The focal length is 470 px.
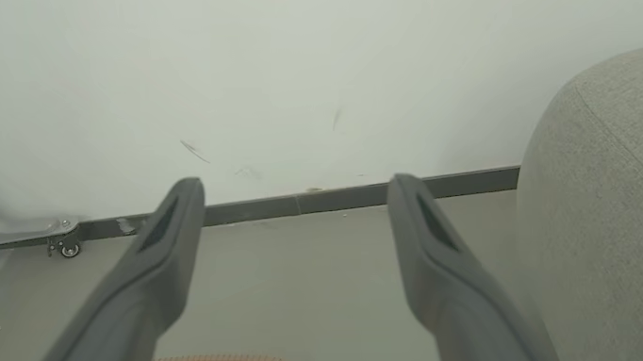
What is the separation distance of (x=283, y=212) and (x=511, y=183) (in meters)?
0.414

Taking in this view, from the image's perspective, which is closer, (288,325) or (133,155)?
(288,325)

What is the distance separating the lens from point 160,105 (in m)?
0.791

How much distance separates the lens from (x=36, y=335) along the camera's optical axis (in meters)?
0.777

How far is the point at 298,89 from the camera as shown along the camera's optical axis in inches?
30.23

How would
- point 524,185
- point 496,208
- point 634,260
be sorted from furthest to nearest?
point 496,208
point 524,185
point 634,260

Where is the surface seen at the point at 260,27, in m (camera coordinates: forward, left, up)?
(0.712, 0.092, 0.230)

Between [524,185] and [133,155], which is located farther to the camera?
[133,155]

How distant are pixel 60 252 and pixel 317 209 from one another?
1.806 feet

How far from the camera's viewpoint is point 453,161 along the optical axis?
83.8cm

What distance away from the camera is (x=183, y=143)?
83.3cm

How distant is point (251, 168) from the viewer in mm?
858

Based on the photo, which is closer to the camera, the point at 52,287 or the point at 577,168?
the point at 577,168

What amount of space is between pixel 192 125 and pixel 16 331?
0.508 meters

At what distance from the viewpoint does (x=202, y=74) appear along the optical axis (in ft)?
2.481

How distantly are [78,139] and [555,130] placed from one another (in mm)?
769

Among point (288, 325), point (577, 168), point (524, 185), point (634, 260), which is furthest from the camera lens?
point (288, 325)

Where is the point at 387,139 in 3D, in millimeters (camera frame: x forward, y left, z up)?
(817, -112, 70)

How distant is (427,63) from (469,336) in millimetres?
708

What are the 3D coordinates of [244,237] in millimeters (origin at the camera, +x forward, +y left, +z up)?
(910, 152, -112)

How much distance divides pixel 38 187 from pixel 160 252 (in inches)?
38.84

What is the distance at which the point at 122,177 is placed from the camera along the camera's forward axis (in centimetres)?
88.1

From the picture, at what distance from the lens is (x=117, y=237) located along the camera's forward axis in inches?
37.77
